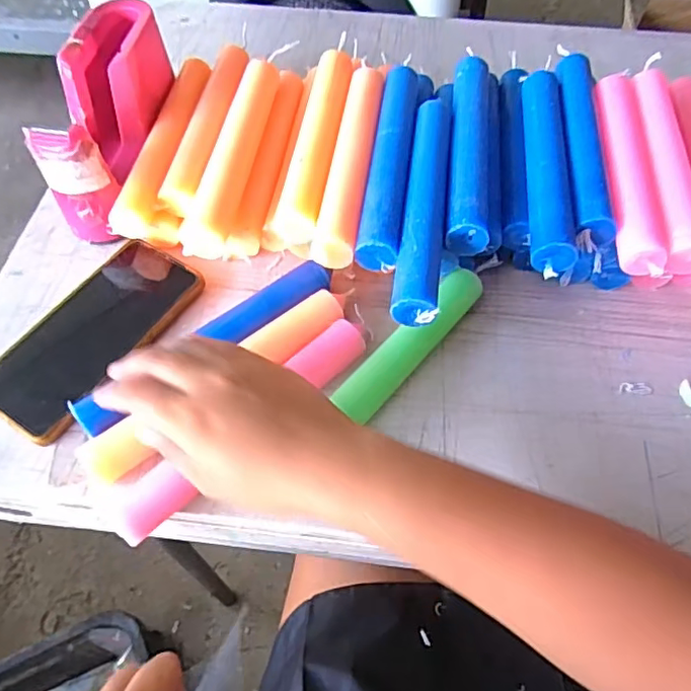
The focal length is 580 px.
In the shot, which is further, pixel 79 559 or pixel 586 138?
pixel 79 559

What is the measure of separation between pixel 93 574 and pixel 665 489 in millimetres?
990

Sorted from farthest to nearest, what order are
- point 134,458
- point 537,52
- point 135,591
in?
1. point 135,591
2. point 537,52
3. point 134,458

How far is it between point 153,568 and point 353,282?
80.6 cm

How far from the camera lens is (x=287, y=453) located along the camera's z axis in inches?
11.00

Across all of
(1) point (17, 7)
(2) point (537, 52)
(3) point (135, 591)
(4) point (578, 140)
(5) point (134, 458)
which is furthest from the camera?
(1) point (17, 7)

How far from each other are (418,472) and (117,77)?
377 millimetres

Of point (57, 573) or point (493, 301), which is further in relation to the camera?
point (57, 573)

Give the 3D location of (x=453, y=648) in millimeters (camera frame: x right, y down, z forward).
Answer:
(91, 255, 485)

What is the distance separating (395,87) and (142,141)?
210 mm

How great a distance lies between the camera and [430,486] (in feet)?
0.908

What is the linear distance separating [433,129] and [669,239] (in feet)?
0.608

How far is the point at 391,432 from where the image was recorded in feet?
1.255

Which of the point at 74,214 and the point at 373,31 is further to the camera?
the point at 373,31

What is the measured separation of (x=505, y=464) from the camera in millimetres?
370

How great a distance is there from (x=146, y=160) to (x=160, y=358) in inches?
8.63

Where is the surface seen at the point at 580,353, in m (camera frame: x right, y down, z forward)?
(0.168, 0.005, 0.413)

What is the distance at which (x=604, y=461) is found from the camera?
14.62 inches

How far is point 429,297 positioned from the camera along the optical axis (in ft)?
1.160

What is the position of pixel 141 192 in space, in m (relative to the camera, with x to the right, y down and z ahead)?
(-0.156, -0.117, 0.441)

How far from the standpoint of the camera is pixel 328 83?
1.528ft

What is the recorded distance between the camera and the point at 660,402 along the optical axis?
39.1cm

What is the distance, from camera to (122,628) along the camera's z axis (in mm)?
815
